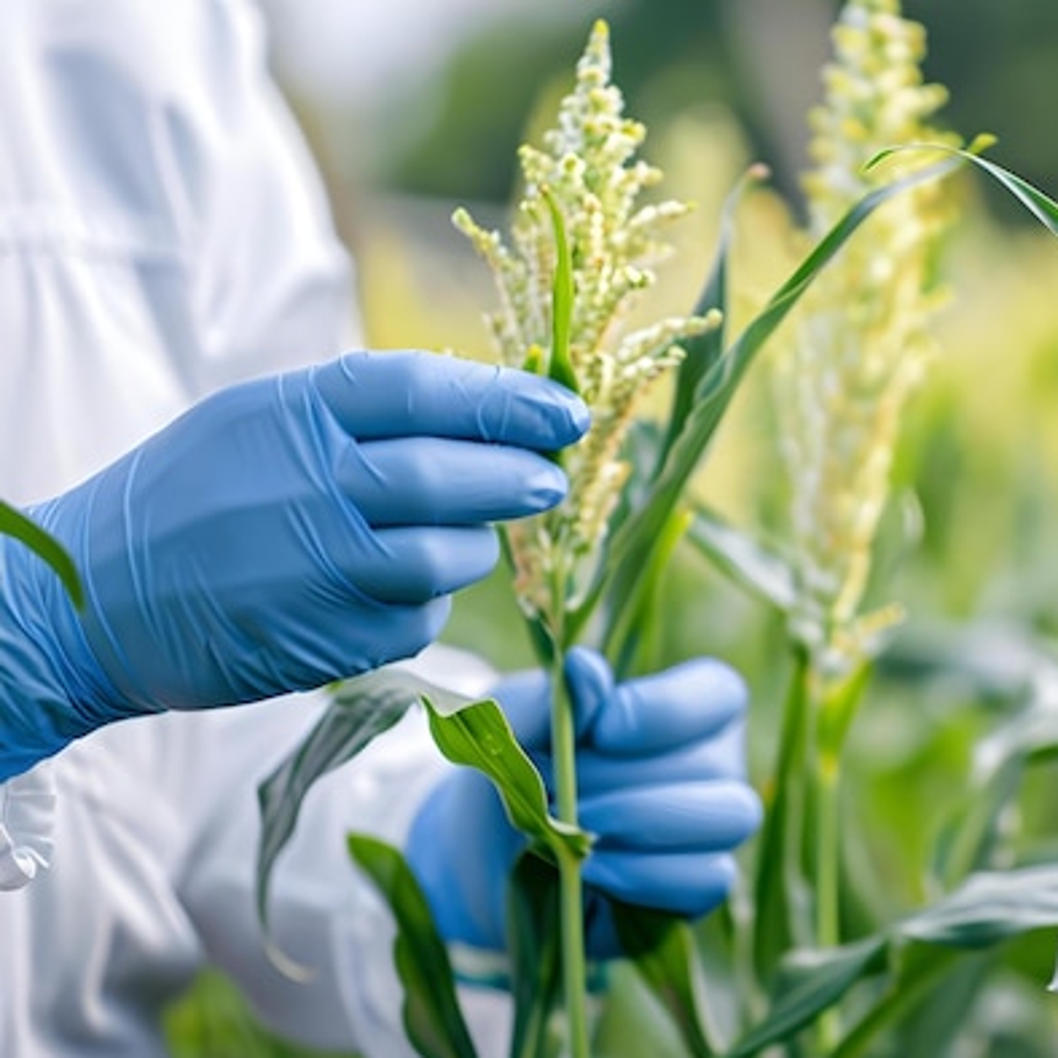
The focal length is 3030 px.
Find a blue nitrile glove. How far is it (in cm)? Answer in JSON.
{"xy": [621, 801], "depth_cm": 96.5}
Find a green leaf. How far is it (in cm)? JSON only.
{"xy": [720, 396], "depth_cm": 84.1}
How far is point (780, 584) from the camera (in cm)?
101.4
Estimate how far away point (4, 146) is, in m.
1.07
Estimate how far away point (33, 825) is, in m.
0.88
